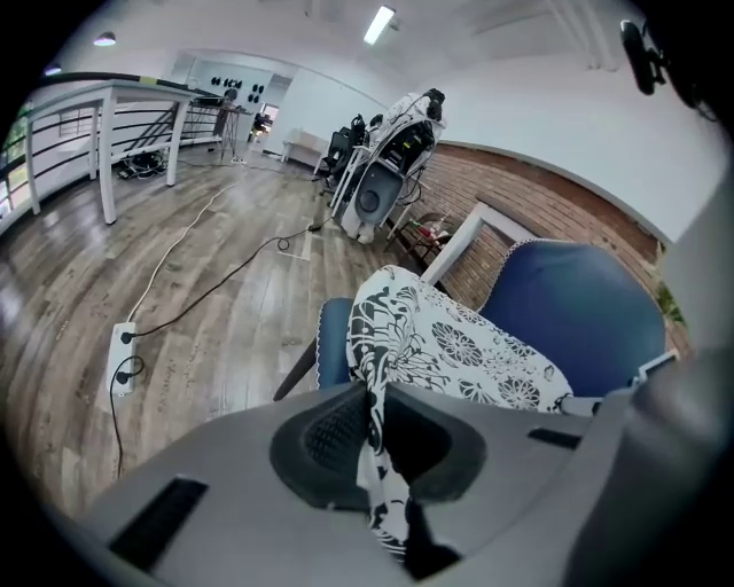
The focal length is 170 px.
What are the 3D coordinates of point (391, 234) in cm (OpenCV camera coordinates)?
(32.7, -81.0, 225.7)

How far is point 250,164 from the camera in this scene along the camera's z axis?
194.3 cm

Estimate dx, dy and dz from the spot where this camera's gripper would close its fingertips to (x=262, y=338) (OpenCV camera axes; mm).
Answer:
(-386, 106, 450)

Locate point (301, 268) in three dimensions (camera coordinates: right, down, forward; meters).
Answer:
(-0.368, -0.143, 0.926)

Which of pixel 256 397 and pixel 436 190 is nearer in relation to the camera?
pixel 256 397

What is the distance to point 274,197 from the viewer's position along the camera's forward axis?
1.43 metres

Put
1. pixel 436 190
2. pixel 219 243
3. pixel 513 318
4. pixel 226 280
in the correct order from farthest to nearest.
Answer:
pixel 436 190, pixel 219 243, pixel 226 280, pixel 513 318

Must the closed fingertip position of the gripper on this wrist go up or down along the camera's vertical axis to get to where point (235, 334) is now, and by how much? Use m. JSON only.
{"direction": "down", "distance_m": 0.086}

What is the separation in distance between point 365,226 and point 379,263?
0.38 m

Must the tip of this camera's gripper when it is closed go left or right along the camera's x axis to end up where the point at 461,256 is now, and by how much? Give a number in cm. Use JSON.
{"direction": "right", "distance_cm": 83.9}

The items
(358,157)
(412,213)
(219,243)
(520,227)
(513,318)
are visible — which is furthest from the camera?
(412,213)

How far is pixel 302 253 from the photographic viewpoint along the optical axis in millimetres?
1024

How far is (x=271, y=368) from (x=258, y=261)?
561 mm

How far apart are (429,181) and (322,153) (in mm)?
2419

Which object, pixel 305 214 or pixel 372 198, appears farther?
pixel 305 214

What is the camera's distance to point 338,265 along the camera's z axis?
3.685 ft

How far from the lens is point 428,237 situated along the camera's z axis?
1.30 m

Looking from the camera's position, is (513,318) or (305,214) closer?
(513,318)

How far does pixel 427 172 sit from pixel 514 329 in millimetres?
2489

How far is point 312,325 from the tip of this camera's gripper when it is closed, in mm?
654

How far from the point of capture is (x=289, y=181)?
2022 mm

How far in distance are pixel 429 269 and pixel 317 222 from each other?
114.4 cm

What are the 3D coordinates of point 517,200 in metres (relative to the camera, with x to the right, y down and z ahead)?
(1.178, -0.741, 1.009)

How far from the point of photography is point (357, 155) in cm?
151.2

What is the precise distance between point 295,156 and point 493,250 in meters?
4.21

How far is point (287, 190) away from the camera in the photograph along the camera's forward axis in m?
1.72

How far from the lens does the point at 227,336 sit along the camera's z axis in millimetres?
495
